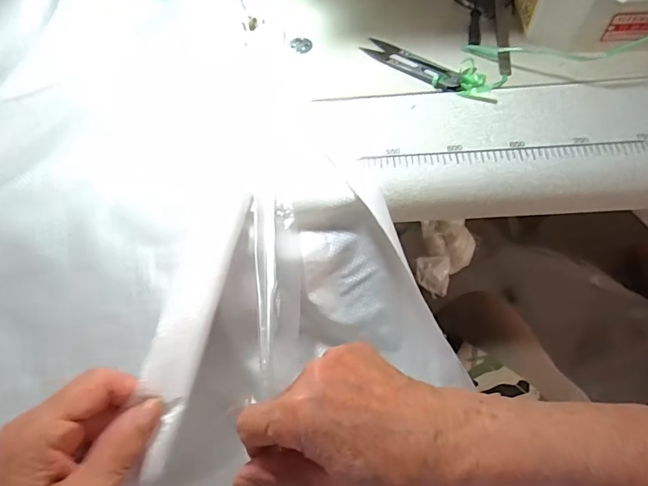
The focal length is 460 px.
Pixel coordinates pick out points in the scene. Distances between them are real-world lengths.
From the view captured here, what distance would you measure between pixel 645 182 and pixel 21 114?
1.607ft

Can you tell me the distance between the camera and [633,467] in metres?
0.218

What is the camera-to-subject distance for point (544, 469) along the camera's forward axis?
21.1 centimetres

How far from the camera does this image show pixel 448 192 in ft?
1.179

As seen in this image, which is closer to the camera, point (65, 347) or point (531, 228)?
point (65, 347)

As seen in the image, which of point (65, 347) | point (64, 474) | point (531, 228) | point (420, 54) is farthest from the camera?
point (531, 228)

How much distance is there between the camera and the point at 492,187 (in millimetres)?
356

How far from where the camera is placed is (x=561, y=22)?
1.264 feet

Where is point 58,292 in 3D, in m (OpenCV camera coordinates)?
(-0.189, 0.035, 0.326)

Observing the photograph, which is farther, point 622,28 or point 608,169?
point 622,28

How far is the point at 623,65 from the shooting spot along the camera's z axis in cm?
38.9

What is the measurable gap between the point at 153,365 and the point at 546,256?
30.78 inches

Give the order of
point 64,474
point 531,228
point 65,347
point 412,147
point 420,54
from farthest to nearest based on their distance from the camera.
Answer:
point 531,228 > point 420,54 > point 412,147 > point 65,347 > point 64,474

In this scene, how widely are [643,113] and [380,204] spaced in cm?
23.1

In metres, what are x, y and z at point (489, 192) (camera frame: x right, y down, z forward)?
(0.129, -0.039, 0.356)

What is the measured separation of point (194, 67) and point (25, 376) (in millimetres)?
286

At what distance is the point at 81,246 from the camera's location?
0.332m

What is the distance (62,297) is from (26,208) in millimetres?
71

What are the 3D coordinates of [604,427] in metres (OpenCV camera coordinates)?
(0.142, 0.094, 0.232)

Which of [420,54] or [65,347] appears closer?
[65,347]

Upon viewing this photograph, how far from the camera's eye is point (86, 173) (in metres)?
0.348

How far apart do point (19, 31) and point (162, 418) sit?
1.138 ft

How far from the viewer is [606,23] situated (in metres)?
0.379
